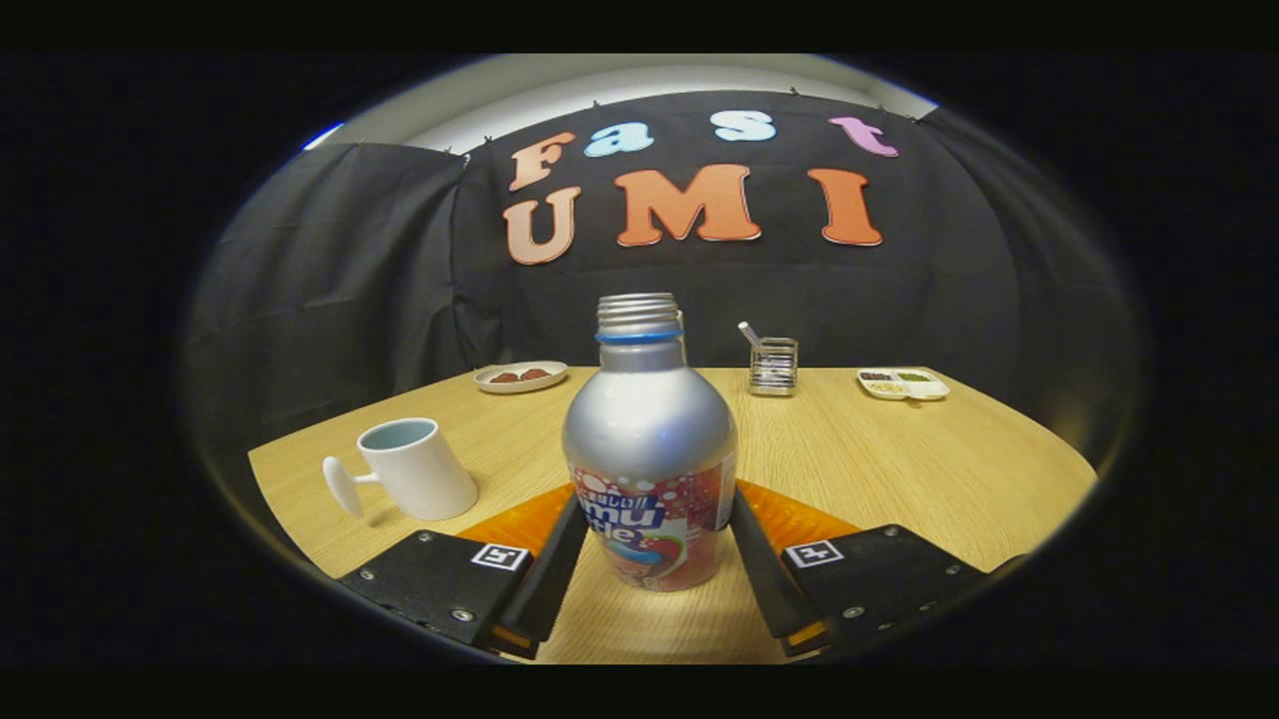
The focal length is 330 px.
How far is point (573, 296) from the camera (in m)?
0.93
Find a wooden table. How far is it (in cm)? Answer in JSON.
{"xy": [899, 459], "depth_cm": 25.0}
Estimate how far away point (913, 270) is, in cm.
63.8
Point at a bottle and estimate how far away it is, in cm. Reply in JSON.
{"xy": [649, 449], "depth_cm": 9.7}
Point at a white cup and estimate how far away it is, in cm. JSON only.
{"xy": [410, 467], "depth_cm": 17.1}
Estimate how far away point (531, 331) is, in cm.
100.1
